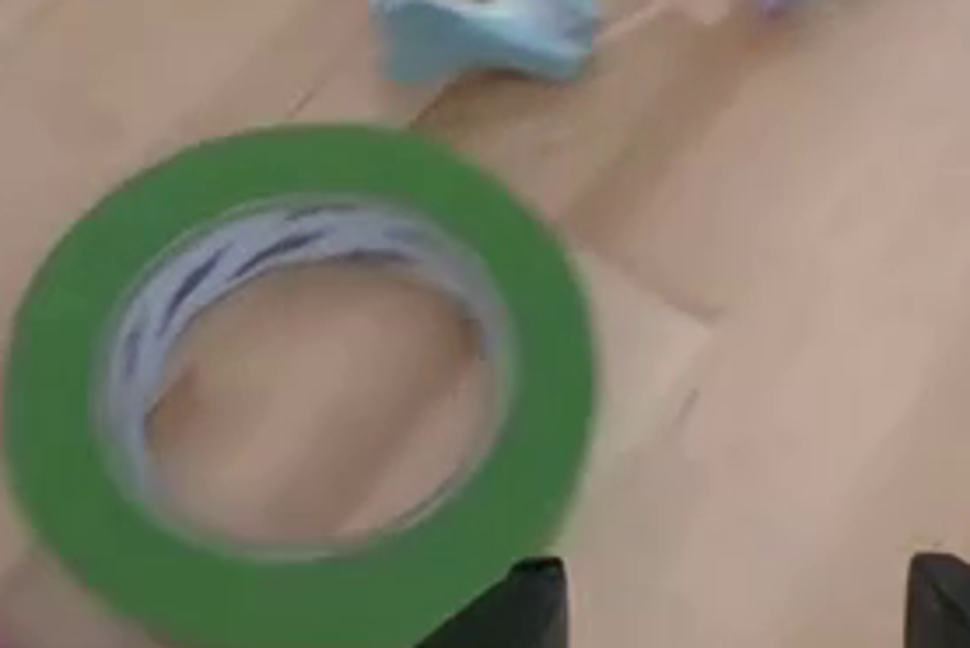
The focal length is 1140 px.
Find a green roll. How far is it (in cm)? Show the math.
Location: (292, 194)
Edge pixels: (5, 395), (593, 395)
Size in the image = 593 - 5 = 588 px
Real size ≈ 11.8 cm
Distance from the camera = focal length * real size / size in the image = 1140 * 11.8 / 588 = 22.9 cm
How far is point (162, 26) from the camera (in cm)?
28.8
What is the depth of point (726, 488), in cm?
25.9
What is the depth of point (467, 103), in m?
0.291
